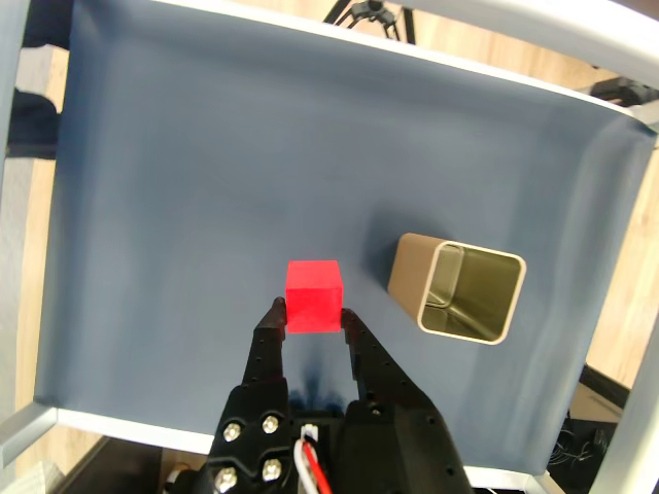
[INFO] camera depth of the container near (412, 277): 22.4 centimetres.
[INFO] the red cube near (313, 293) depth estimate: 13.9 centimetres.
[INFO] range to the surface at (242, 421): 7.8 centimetres.
